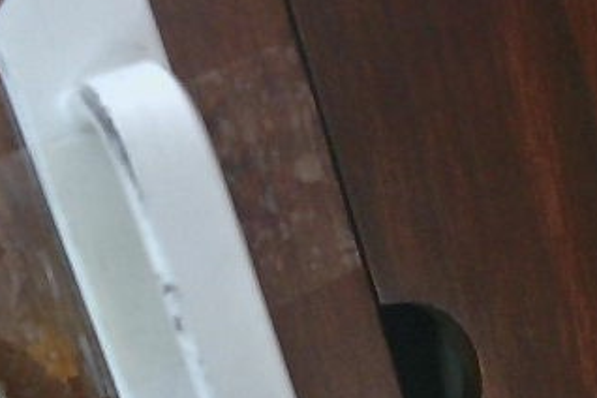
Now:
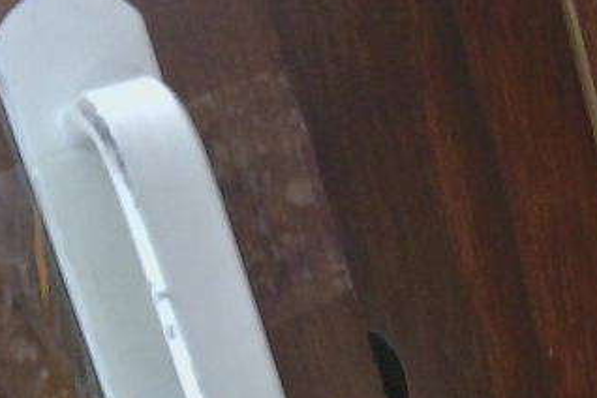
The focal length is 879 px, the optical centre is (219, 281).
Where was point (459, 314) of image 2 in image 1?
[543, 288]
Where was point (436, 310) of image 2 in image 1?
[516, 284]
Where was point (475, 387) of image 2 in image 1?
[561, 373]
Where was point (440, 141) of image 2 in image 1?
[523, 81]
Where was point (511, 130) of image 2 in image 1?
out of view
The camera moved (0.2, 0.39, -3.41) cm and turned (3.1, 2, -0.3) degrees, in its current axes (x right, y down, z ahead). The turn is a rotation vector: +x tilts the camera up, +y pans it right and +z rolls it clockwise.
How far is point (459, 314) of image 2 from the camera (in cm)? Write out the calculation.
Match in image 1: (543, 288)
Lens distortion: small
With the camera's turn undone = (543, 288) rotated by (-3.1, -2, 0.3) degrees = (509, 337)
Parallax in x = 509 − 459 = 50 px
Pixels from centre = 509 − 219 = 290 px
Depth = (focal length × move right − pixels from centre × move ahead) ÷ parallax = (879 × 0.2 − 290 × (-3.41)) ÷ 50 = (175.8 − (-988.9)) ÷ 50 = 1164.7 ÷ 50 = 23.3 cm
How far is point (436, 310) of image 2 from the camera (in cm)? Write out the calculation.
Match in image 1: (516, 284)
Lens distortion: small
With the camera's turn undone = (516, 284) rotated by (-3.1, -2, 0.3) degrees = (483, 333)
Parallax in x = 483 − 436 = 47 px
Pixels from centre = 483 − 219 = 264 px
Depth = (focal length × move right − pixels from centre × move ahead) ÷ parallax = (879 × 0.2 − 264 × (-3.41)) ÷ 47 = (175.8 − (-900.24)) ÷ 47 = 1076.04 ÷ 47 = 22.9 cm
